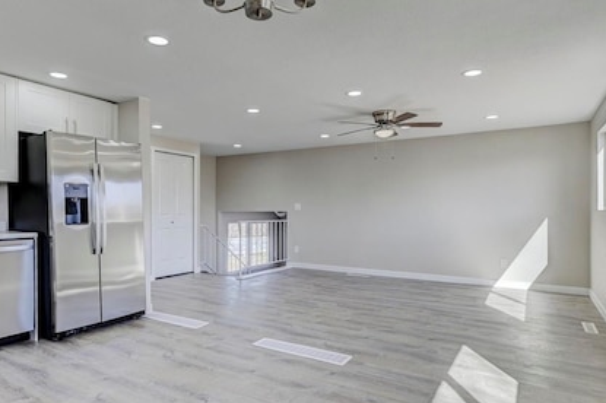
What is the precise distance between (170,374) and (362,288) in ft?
13.1

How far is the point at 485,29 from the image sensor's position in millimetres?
3074

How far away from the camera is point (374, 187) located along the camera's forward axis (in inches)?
305

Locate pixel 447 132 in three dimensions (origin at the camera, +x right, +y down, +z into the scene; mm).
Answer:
(2244, -1070, 6880)

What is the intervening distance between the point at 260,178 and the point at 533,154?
194 inches

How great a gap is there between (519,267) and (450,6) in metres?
5.06

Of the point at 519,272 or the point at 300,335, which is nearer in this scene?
the point at 300,335

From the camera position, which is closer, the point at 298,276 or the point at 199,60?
the point at 199,60

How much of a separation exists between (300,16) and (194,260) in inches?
234

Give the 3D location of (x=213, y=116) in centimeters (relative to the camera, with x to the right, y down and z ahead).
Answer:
(-120, -112, 553)

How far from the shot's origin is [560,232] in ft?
20.9

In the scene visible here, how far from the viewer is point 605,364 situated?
10.9 feet

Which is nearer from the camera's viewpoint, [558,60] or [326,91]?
[558,60]

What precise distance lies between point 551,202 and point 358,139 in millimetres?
3047

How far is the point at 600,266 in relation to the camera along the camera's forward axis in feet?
17.1

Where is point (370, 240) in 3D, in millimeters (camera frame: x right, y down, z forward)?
(1204, 732, 7759)

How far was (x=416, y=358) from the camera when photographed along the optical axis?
3.35m

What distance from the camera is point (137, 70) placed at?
145 inches

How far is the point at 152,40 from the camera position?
3.07 m

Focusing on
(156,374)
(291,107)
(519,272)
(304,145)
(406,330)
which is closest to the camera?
(156,374)

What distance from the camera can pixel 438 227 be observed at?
720cm

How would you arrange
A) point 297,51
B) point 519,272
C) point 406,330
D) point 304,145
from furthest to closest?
point 304,145 > point 519,272 > point 406,330 > point 297,51

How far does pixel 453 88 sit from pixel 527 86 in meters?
0.72
